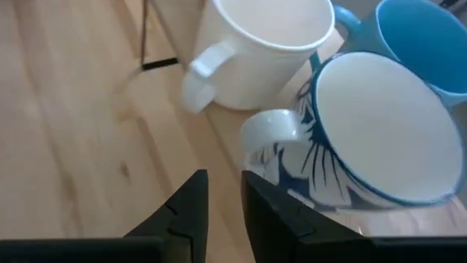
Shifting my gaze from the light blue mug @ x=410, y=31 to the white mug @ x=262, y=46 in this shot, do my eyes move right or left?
Left
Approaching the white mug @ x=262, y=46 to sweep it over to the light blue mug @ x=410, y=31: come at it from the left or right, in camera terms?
Left
